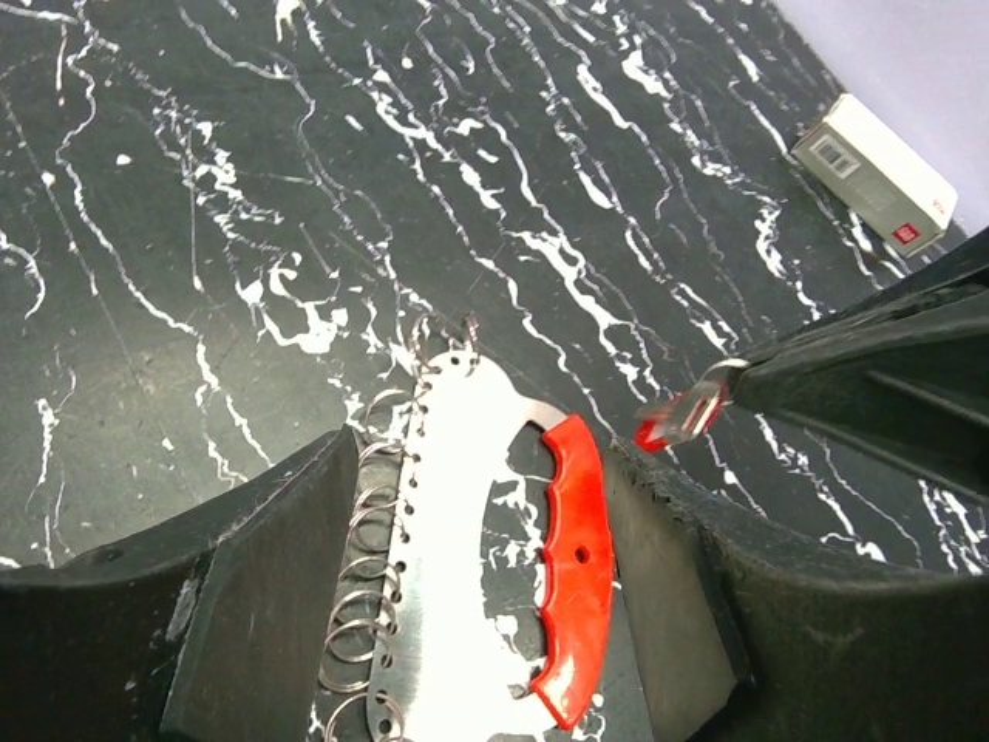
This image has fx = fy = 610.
With image rows numbered from the top starting at zero, is the row number of the barcode larger than that of the key @ (685,415)?
no
Horizontally speaking, is the key @ (685,415) between the barcode and the left edge of the image?
yes
Would sliding the key @ (685,415) leftward in the image start closing the horizontal gap to the barcode?
no
Compared with panning left, does panning the camera right carry less or more chance of the white box @ (875,164) blocking the middle of the view?
more
Which of the barcode or the key @ (685,415) leaves more empty space between itself and the top of the image?
the key
